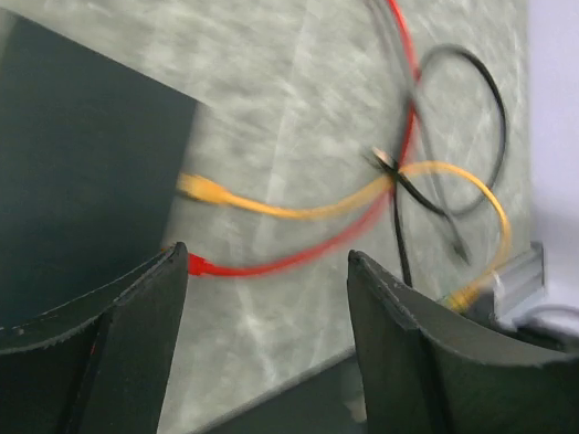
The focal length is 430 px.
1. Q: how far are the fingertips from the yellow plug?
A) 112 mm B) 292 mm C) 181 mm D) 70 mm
A)
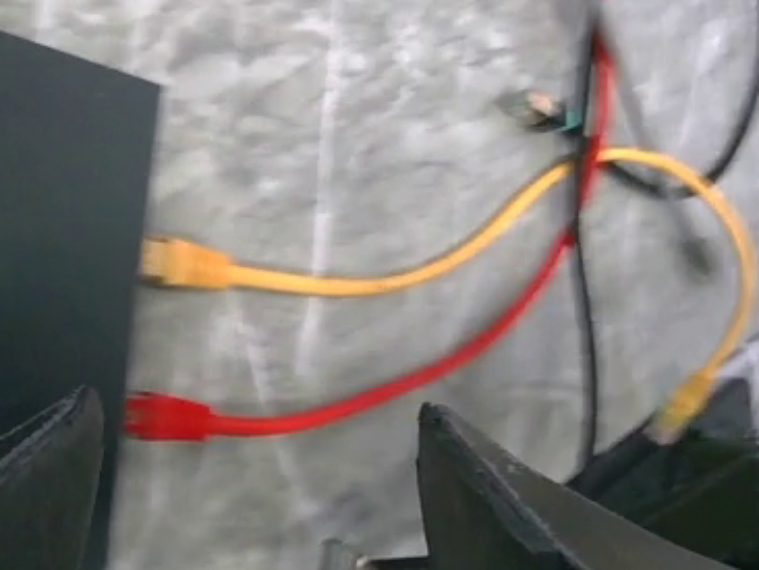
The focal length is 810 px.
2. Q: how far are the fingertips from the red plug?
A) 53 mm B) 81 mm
B)
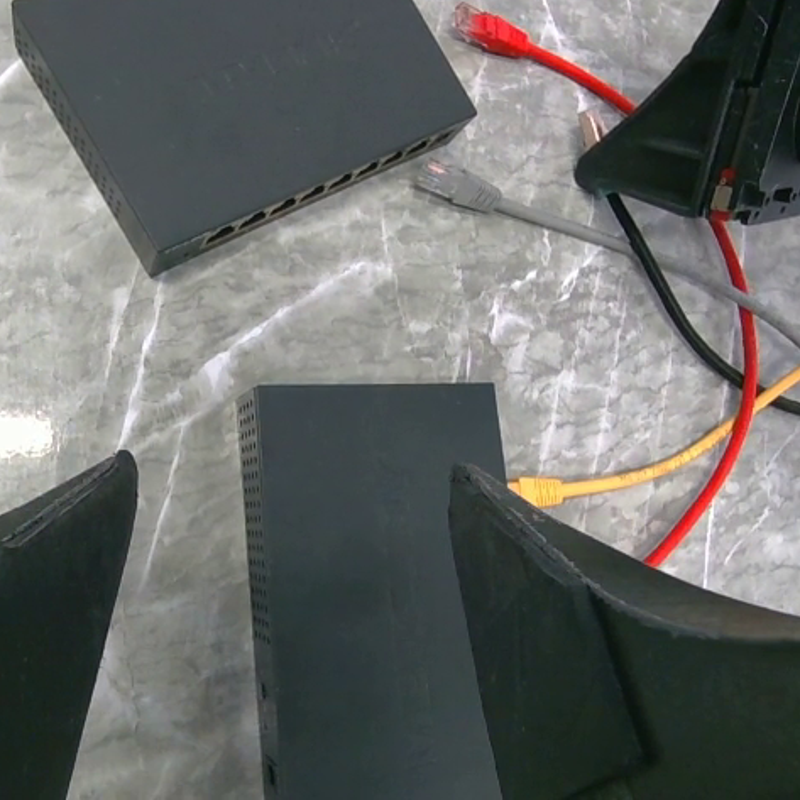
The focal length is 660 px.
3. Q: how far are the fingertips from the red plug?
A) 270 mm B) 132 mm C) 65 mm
A)
